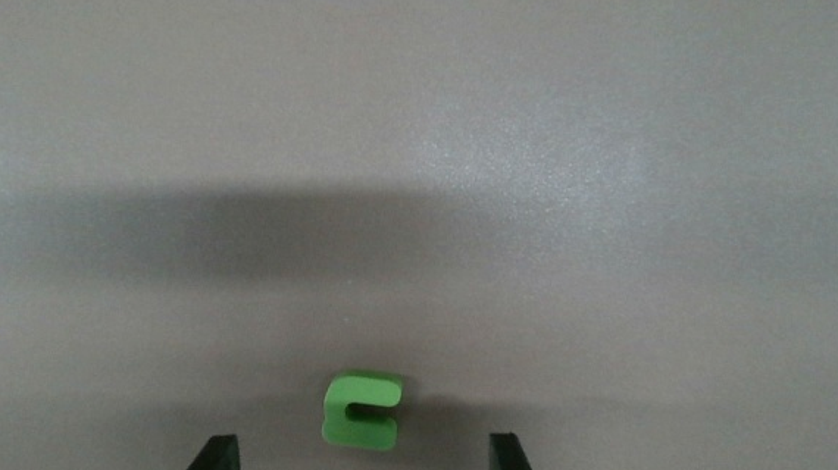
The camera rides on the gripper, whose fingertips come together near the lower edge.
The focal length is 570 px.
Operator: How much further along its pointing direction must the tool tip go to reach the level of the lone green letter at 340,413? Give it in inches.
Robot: 0.5
